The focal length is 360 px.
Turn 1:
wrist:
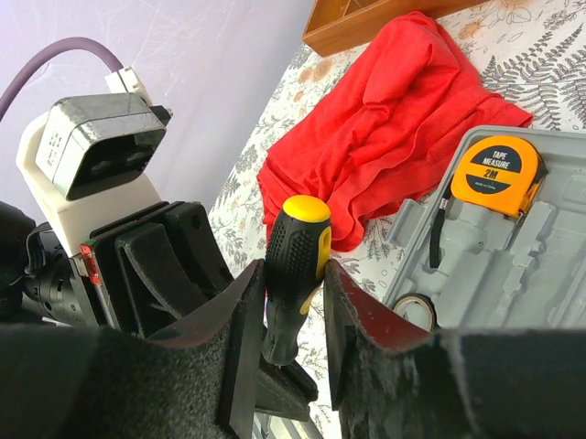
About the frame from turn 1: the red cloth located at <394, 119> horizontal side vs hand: Right
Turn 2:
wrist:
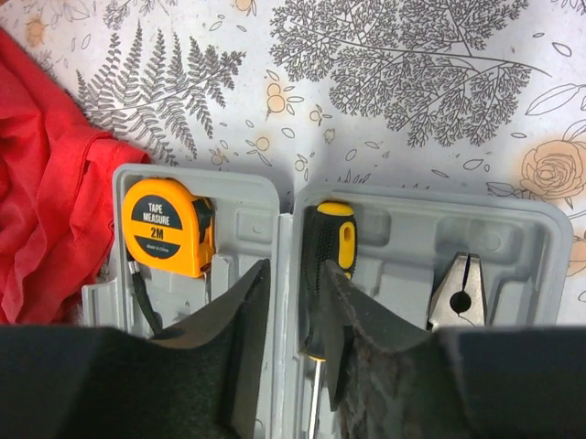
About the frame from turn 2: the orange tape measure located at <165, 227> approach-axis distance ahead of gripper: 2.2 in
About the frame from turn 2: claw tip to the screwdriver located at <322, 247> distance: 1.2 in
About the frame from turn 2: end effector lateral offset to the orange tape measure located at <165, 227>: Left 3.1 in
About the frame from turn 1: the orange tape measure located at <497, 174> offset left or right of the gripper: Right 6.0 in
